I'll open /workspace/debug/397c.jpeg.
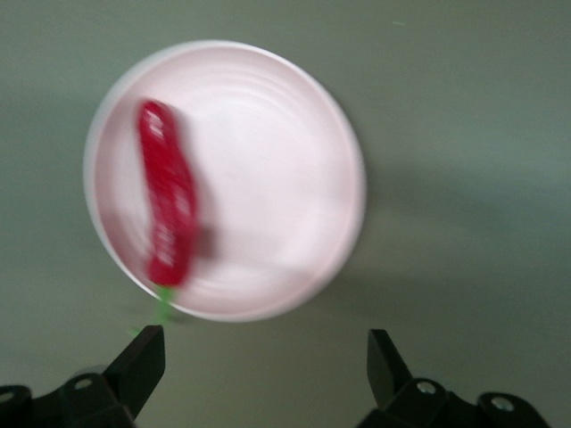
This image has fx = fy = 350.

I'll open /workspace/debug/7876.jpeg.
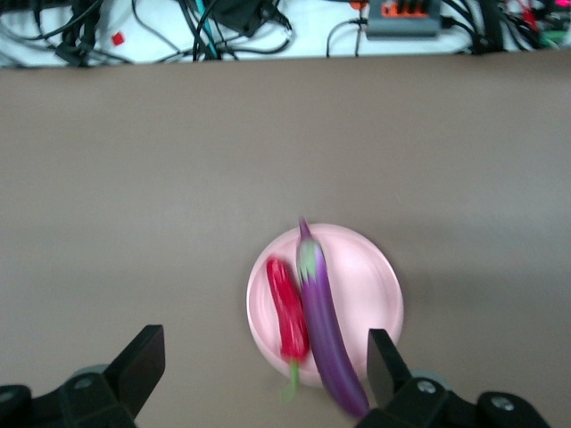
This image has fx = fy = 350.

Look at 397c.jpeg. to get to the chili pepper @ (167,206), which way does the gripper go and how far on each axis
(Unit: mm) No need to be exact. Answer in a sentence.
The hand-frame displacement from the fingertips to the chili pepper @ (167,206) is 77 mm to the left, 63 mm up and 90 mm forward.
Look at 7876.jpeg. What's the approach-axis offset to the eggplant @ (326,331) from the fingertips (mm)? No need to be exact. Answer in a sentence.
In the gripper's forward direction, the gap from the tips to the eggplant @ (326,331) measures 238 mm.
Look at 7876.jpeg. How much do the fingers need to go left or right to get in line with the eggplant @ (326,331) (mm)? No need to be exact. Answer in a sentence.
With respect to the gripper tips, the lateral displacement of the eggplant @ (326,331) is 55 mm to the right.
